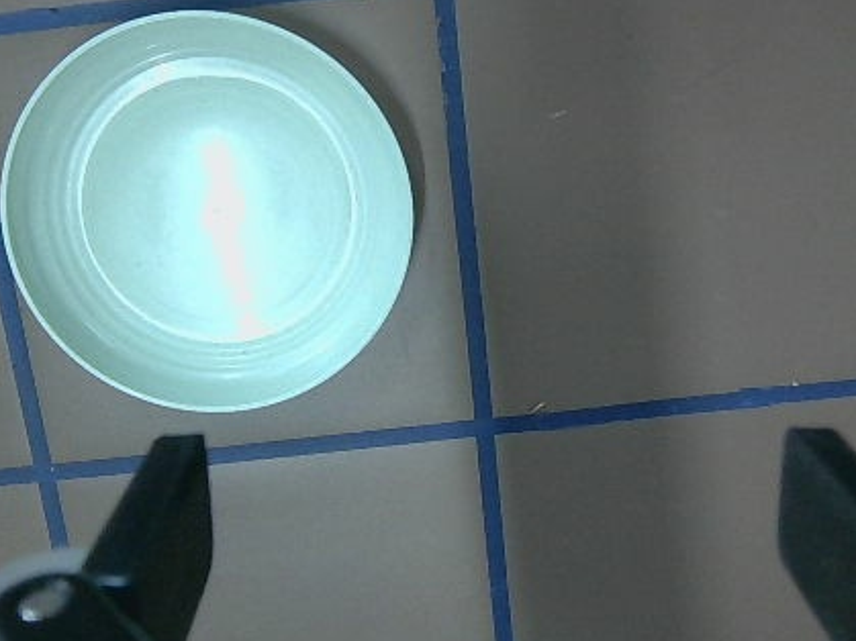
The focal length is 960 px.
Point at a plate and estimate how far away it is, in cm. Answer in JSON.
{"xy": [207, 201], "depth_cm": 47.7}
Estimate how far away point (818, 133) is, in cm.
47.7
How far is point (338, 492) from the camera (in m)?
0.520
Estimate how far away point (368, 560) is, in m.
0.530
